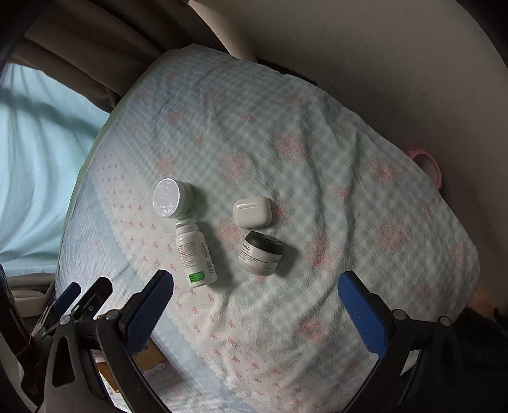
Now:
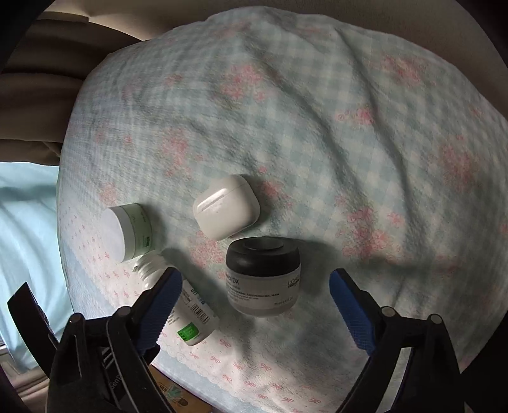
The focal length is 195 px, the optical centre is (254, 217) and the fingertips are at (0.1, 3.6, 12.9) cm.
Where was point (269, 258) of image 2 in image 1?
[269, 243]
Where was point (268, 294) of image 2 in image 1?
[262, 260]
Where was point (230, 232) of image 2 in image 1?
[249, 226]
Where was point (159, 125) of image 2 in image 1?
[229, 144]
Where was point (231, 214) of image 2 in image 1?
[255, 217]
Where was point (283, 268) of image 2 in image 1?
[274, 251]
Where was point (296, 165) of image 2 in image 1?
[298, 206]
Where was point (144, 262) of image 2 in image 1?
[185, 224]
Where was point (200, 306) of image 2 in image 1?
[211, 263]
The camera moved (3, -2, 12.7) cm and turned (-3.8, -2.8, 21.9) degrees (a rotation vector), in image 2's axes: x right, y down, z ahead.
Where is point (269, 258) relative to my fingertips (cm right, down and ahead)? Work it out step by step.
Match in image 1: (269, 243)
Lens distortion: small
Without the rotation = (269, 243) rotated by (3.8, 2.8, -21.9) degrees = (284, 221)
Parallax in y = 221 − 258 = -37 px
Pixels from centre = 221 − 217 = 4 px
Depth = (focal length × move down − pixels from centre × move ahead) / parallax = (195 × (-2) − 4 × 12.7) / (-37) = (-390 − 50.8) / (-37) = -440.8 / (-37) = 11.9 cm
Right of the camera = (x − centre x) × depth / focal length = (269 − 254) × 11.9 / 195 = 0.9 cm
Down from the camera = (y − centre y) × depth / focal length = (258 − 217) × 11.9 / 195 = 2.5 cm
Offset = (right, down, depth) − fingertips = (0.9, 2.5, 11.9) − (0.1, 3.6, 12.9) = (0.8, -1.1, -1.0) cm
Between the fingers? maybe
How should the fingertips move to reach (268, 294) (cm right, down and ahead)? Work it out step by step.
Match in image 1: (262, 260)
Lens distortion: small
Without the rotation = (262, 260) rotated by (3.8, 2.8, -21.9) degrees = (284, 239)
Parallax in y = 239 − 294 = -55 px
Pixels from centre = 239 − 217 = 22 px
Depth = (focal length × move down − pixels from centre × move ahead) / parallax = (195 × (-2) − 22 × 12.7) / (-55) = (-390 − 279.4) / (-55) = -669.4 / (-55) = 12.2 cm
Right of the camera ≈ 0.9 cm
Down from the camera ≈ 5.1 cm
Offset = (right, down, depth) − fingertips = (0.9, 5.1, 12.2) − (0.1, 3.6, 12.9) = (0.8, 1.5, -0.7) cm
Between the fingers? maybe
